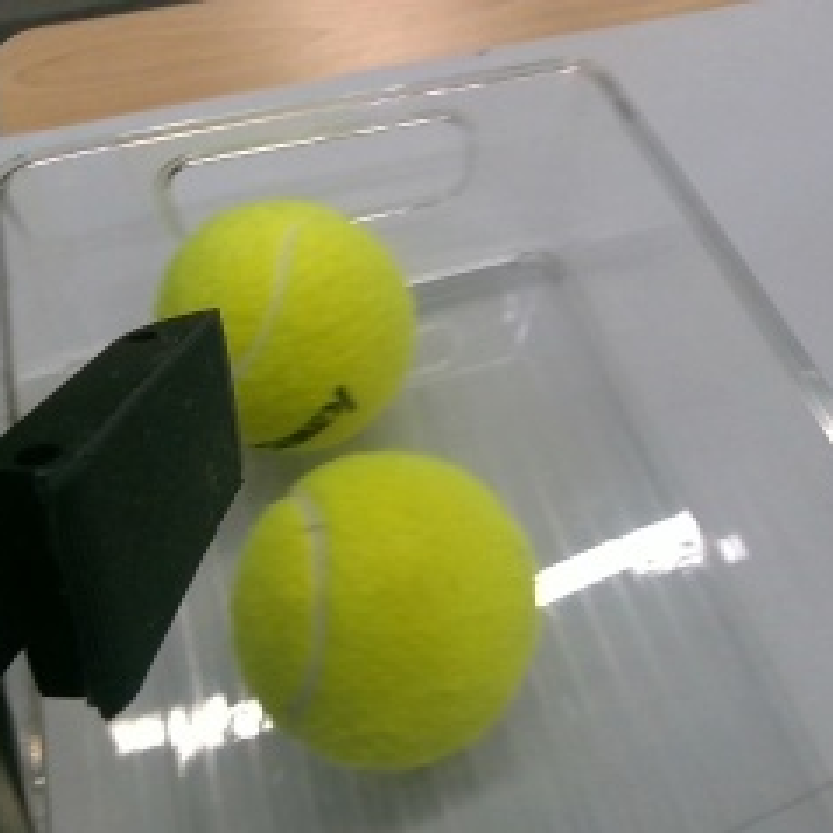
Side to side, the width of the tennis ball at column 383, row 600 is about 6.2 centimetres.
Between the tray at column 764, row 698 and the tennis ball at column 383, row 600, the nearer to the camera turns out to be the tennis ball.
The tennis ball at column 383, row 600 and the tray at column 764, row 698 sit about 11.4 centimetres from each other.
